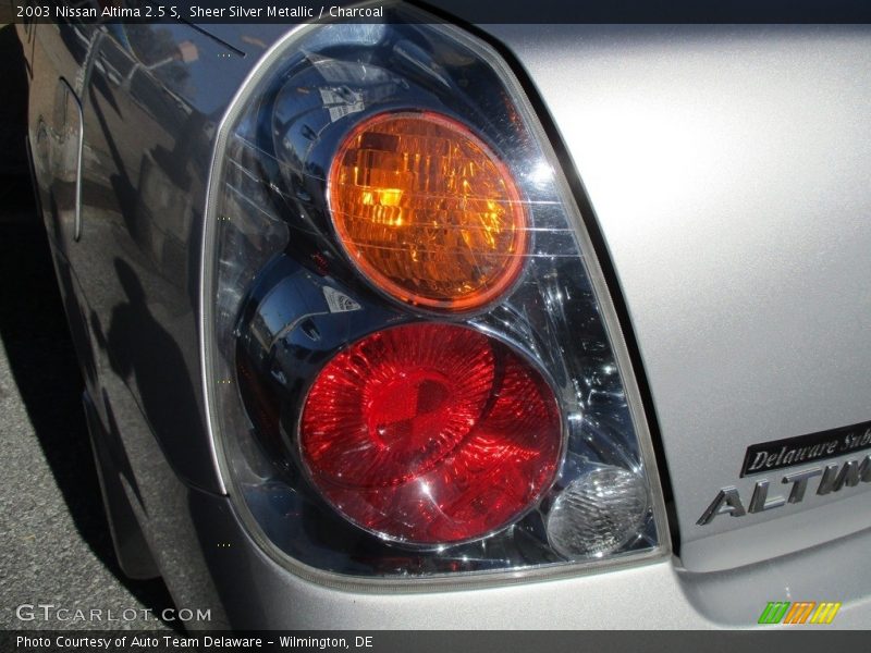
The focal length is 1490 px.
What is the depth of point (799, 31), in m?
1.05
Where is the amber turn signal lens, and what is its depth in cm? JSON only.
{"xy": [428, 210], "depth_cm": 98.3}
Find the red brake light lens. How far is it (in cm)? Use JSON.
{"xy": [430, 434], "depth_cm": 102.6}
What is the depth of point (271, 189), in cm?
101.2
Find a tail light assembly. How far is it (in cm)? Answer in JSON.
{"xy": [412, 320], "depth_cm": 99.3}
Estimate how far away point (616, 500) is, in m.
1.05
